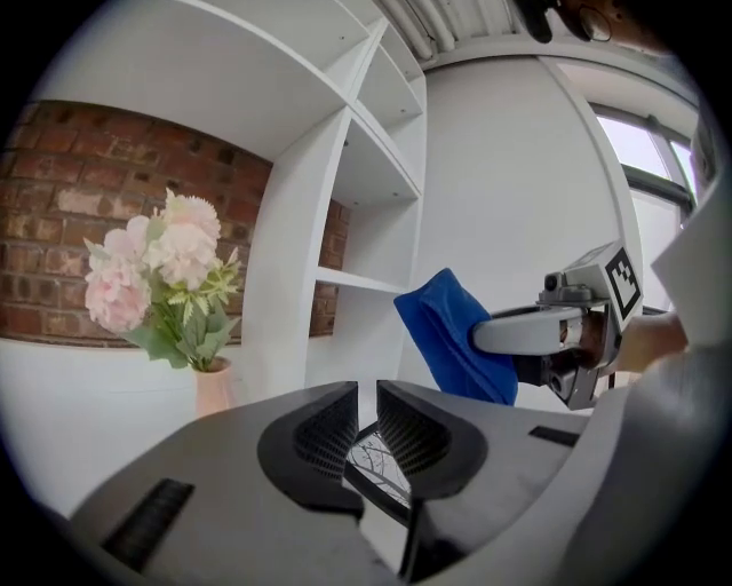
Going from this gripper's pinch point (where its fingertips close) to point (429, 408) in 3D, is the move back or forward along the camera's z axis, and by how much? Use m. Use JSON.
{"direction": "back", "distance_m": 0.049}

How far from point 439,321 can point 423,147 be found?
52.4 cm

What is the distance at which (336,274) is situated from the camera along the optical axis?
8.43 inches

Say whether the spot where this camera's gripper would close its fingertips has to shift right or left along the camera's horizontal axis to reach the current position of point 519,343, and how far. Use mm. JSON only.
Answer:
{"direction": "right", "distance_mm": 112}

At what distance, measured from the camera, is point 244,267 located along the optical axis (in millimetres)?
381

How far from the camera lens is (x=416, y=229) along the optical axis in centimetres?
39.9

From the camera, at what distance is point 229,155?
28.3 cm

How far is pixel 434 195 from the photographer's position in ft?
2.302

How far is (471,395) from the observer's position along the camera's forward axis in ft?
0.413

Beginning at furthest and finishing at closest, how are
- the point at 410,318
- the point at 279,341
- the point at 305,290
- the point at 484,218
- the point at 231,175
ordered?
1. the point at 484,218
2. the point at 231,175
3. the point at 279,341
4. the point at 305,290
5. the point at 410,318

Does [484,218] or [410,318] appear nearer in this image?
[410,318]

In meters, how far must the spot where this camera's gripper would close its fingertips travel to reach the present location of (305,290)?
0.117

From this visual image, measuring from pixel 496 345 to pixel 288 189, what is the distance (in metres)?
0.327

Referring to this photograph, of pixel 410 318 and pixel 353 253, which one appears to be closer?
pixel 410 318

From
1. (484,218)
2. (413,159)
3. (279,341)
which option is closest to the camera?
(279,341)

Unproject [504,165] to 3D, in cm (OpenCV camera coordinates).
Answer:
(59.2, -54.5, 51.4)

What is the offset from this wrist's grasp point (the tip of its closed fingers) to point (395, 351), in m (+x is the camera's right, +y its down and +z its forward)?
(0.061, 0.088, 0.287)

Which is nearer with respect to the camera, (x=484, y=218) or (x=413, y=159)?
(x=413, y=159)

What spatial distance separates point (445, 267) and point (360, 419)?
2.017 feet

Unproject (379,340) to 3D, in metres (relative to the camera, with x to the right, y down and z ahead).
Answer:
(0.033, 0.121, 0.425)

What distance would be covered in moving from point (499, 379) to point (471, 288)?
0.574m

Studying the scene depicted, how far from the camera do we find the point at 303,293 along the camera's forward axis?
18.0cm

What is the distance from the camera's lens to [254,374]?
0.264 metres

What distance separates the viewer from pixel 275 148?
0.890ft

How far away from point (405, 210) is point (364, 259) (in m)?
0.172

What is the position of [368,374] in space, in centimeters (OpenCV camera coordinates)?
(0.7, 22.1, 43.7)

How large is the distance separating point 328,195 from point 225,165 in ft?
1.187
